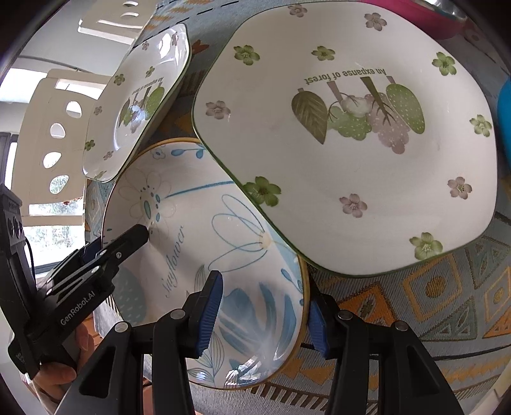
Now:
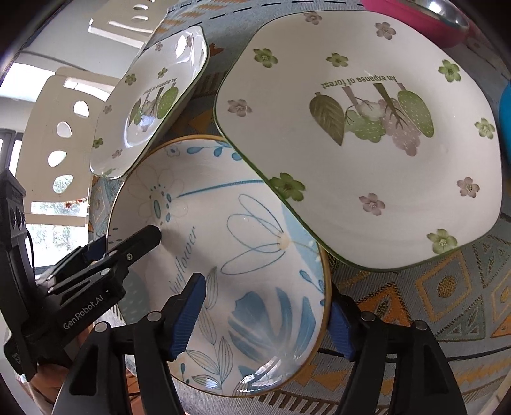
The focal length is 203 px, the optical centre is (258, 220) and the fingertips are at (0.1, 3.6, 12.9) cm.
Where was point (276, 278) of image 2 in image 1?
[260, 276]
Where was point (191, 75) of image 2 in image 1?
[175, 75]
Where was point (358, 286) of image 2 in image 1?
[341, 285]
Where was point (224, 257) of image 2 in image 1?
[211, 255]
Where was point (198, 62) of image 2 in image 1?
[182, 61]
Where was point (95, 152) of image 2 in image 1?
[87, 154]
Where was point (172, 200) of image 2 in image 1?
[161, 200]
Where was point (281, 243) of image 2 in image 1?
[263, 242]
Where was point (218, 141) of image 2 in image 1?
[199, 143]
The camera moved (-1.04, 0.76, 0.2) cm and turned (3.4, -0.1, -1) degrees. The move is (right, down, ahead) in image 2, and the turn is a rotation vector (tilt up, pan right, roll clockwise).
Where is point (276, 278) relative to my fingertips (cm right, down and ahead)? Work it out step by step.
Match in image 1: (260, 276)
Lens distortion: small
Corrected for the turn = (260, 276) rotated by (-3.4, 0.1, 1) degrees = (259, 289)
Shift in x = 259 - 276 = -17 px
Pixels from centre = 259 - 258 = 1 px
Depth = (focal length * move right - pixels from centre * move ahead) / shift = (203 * (-1.04) - 1 * 0.2) / (-17) = (-211.12 - 0.2) / (-17) = -211.32 / (-17) = 12.4 cm
Right of the camera ≈ 1.2 cm
Down from the camera ≈ 3.7 cm
Offset = (right, down, depth) - fingertips = (1.2, 3.7, 12.4) - (0.1, 3.6, 12.9) = (1.1, 0.1, -0.5) cm
Would closing now pinch that exact spot? yes
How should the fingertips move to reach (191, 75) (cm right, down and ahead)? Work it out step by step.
Match in image 1: (175, 75)
Lens distortion: too large to triangulate
Estimated depth ≈ 13.2 cm
Right of the camera ≈ -5.7 cm
Down from the camera ≈ -12.5 cm
Offset = (right, down, depth) - fingertips = (-5.7, -12.5, 13.2) - (0.1, 3.6, 12.9) = (-5.8, -16.1, 0.3) cm
Would closing now pinch that exact spot? no
